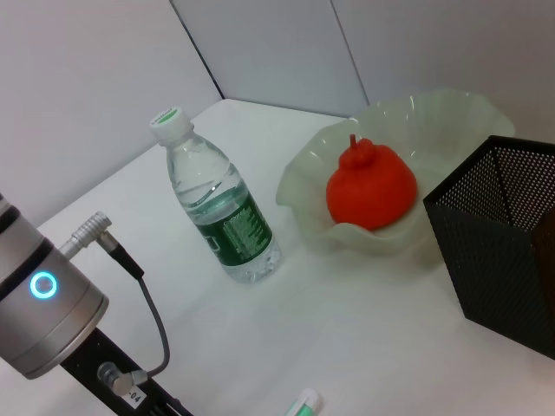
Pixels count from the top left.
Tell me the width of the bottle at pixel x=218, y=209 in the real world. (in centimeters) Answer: 5.8 cm
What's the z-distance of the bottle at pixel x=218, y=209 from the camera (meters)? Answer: 0.455 m
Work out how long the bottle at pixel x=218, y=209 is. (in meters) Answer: 0.178 m
